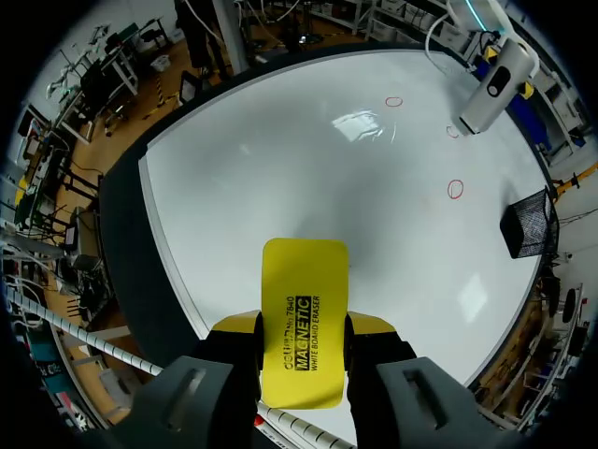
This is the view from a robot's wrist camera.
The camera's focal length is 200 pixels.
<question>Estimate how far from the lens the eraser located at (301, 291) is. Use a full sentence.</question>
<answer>The camera's distance to the eraser located at (301, 291) comes out to 9.6 centimeters.</answer>
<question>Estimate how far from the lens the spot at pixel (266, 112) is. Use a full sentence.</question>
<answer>Looking through the camera, the spot at pixel (266, 112) is about 22.6 centimeters away.</answer>
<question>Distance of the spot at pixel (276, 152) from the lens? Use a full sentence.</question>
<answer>In this image, the depth of the spot at pixel (276, 152) is roughly 21.1 centimeters.</answer>
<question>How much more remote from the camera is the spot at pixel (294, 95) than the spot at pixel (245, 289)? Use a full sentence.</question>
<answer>The depth of the spot at pixel (294, 95) exceeds that of the spot at pixel (245, 289) by 5.4 centimeters.</answer>
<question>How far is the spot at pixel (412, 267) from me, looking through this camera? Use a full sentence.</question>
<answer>The distance between the lens and the spot at pixel (412, 267) is 18.3 centimeters.</answer>
